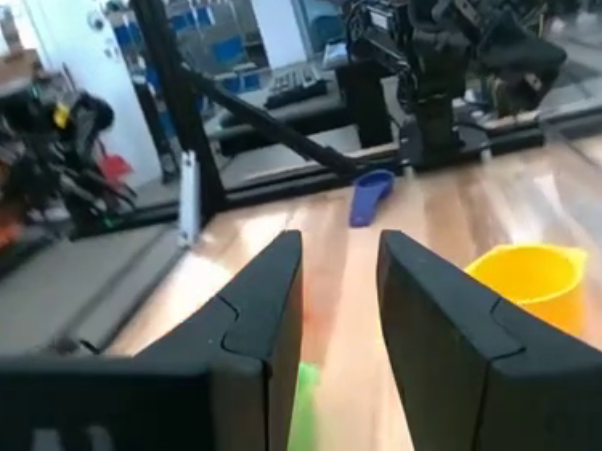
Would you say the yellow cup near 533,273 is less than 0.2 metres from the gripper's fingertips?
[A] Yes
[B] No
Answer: [B]
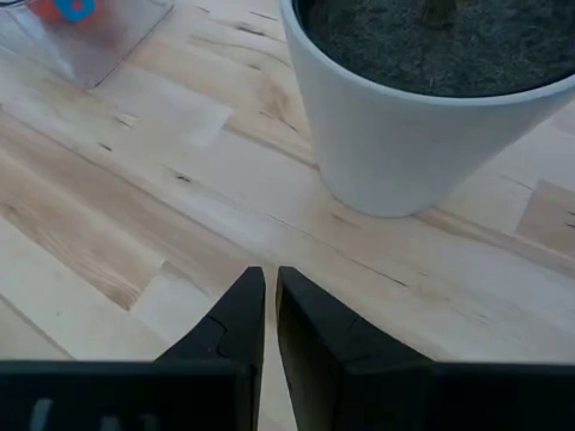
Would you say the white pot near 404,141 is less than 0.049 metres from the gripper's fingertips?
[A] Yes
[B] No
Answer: [B]
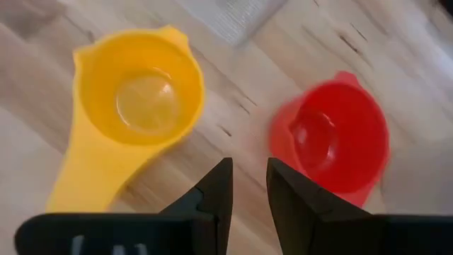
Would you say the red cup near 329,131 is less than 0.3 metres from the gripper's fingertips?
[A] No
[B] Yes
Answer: [B]
